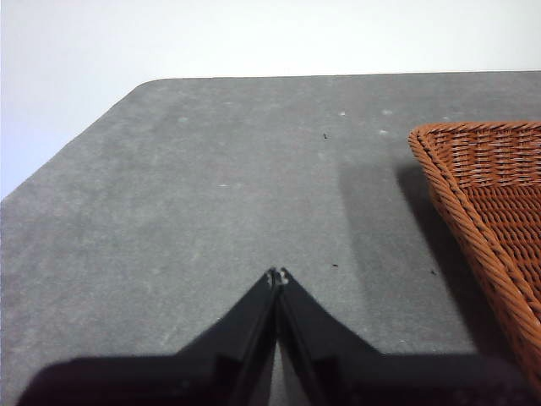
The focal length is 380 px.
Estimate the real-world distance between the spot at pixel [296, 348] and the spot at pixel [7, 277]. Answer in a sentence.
A string stretched from the spot at pixel [296, 348] to the spot at pixel [7, 277] would measure 30.6 centimetres.
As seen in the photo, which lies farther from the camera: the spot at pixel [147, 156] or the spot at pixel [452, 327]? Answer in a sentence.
Of the spot at pixel [147, 156] and the spot at pixel [452, 327], the more remote from the camera is the spot at pixel [147, 156].
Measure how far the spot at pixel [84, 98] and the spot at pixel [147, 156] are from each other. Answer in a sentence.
A straight line from the spot at pixel [84, 98] to the spot at pixel [147, 156] would be 38.2 centimetres long.
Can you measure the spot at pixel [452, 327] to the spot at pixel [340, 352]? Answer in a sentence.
The Euclidean distance from the spot at pixel [452, 327] to the spot at pixel [340, 352] measures 20.6 centimetres.
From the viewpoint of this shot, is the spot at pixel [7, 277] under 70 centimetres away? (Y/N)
Y
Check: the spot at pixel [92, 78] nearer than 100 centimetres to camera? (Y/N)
Y
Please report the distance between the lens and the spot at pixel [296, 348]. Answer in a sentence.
The range from the camera to the spot at pixel [296, 348] is 8.9 centimetres.
